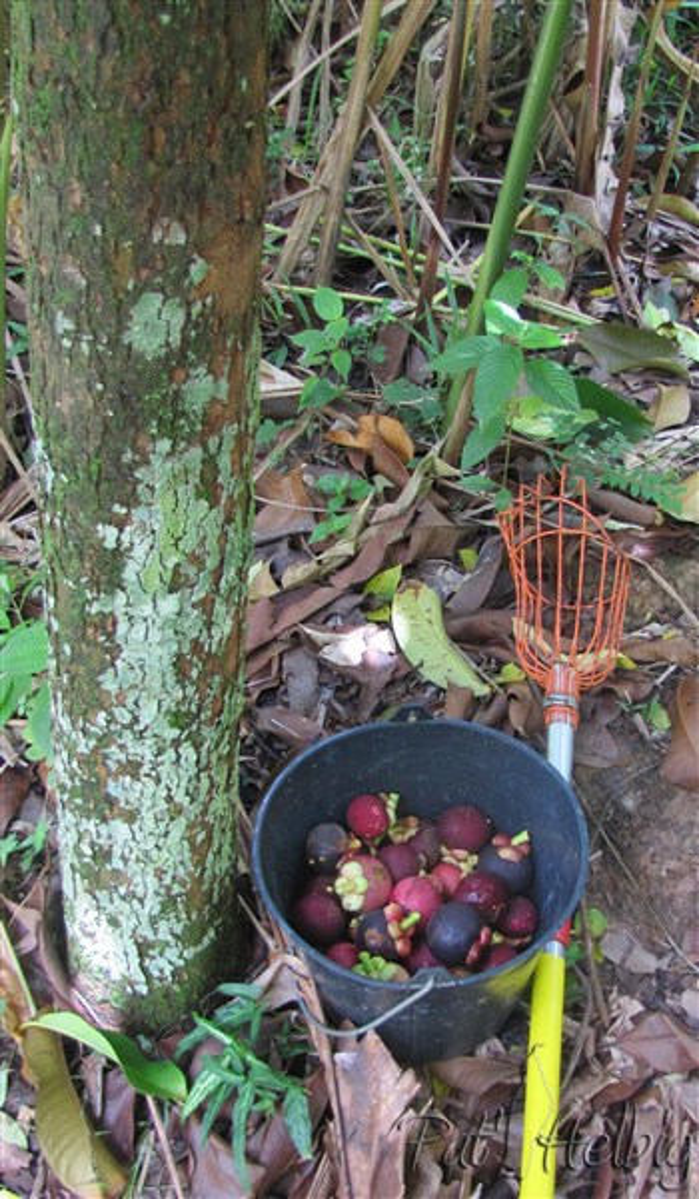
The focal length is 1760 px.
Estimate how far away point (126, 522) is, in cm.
143.3
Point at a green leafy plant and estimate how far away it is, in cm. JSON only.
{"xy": [242, 1076], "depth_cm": 163.6}
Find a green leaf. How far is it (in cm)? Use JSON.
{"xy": [120, 1054], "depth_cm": 168.1}
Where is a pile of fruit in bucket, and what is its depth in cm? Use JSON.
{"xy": [416, 890], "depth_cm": 174.3}
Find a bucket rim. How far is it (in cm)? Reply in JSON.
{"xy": [424, 972], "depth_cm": 159.0}
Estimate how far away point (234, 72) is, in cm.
130.1
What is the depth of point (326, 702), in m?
1.991
